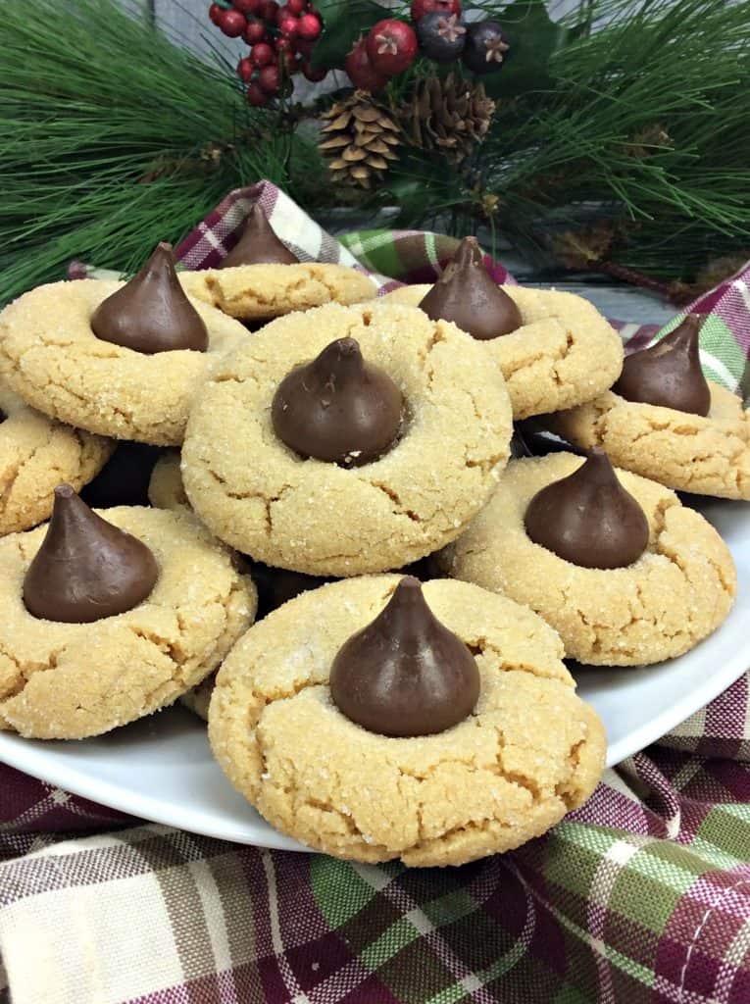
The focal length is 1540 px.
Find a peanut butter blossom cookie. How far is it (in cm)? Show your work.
Location: (405, 723)
Edge pixels: (212, 702), (603, 744)
Span in the image = sqrt((603 - 212)^2 + (744 - 702)^2) = 393 px
Actual span: about 5.8 cm
Depth = focal length * actual span / span in the image = 1540 * 5.8 / 393 = 22.7 cm
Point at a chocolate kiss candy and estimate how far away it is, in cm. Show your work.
Location: (405, 670)
Edge pixels: (382, 734), (421, 587)
Span in the image = sqrt((421 - 382)^2 + (734 - 587)^2) = 152 px
Actual span: about 2.2 cm
Depth = focal length * actual span / span in the image = 1540 * 2.2 / 152 = 22.3 cm
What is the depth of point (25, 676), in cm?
24.2
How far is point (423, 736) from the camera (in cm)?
22.9
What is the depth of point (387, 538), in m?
0.250
